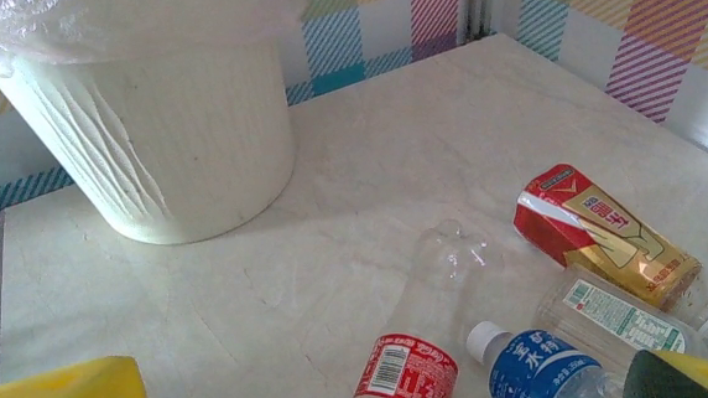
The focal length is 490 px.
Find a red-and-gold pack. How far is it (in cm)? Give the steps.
Position in the image: (605, 238)
Opposite edges: (527, 186), (677, 298)
Span in pixels = √((677 − 527)² + (298 − 186)²) = 187 px
Actual span ≈ 13.9 cm
Distance = focal length × actual span / span in pixels = 490 × 13.9 / 187 = 36.4 cm
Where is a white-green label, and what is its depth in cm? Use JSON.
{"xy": [618, 319], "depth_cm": 32.9}
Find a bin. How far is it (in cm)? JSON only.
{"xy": [160, 133], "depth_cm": 38.3}
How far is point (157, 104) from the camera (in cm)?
36.6
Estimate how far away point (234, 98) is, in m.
0.41
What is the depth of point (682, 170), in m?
0.51
